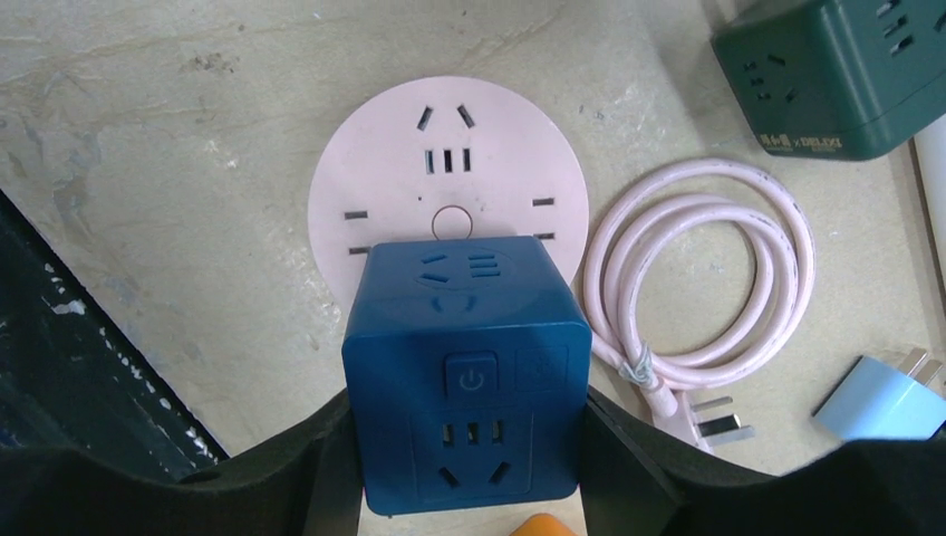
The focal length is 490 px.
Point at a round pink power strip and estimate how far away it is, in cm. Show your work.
Pixel: (447, 164)
Opposite edges: (310, 202), (580, 169)
Apparent span = sqrt((580 - 310)^2 + (202 - 169)^2) = 272 px
True span: about 9.6 cm
Distance from the camera = focal length * true span / apparent span = 490 * 9.6 / 272 = 17.3 cm
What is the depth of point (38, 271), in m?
0.19
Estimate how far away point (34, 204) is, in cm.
18.2
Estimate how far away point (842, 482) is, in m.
0.05
